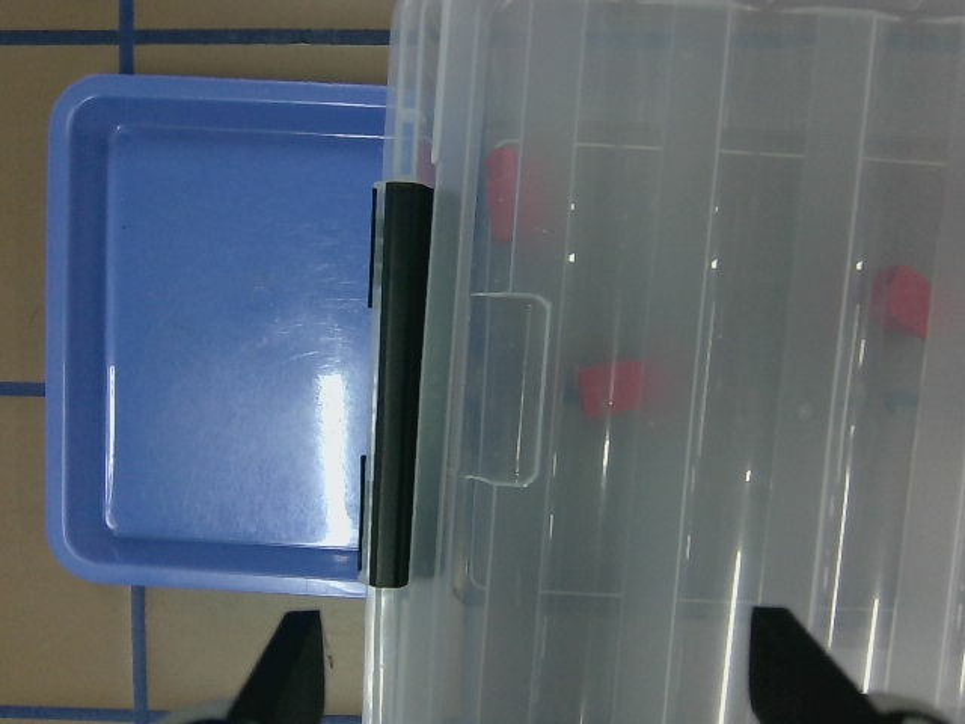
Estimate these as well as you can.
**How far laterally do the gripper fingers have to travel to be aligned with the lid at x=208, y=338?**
8.0 inches to the left

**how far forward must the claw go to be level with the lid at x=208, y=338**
12.7 inches

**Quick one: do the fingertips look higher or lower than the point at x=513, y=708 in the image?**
higher

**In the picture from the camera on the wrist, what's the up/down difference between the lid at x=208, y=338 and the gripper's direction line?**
1.6 inches up

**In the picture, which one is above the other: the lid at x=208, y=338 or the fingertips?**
the lid at x=208, y=338

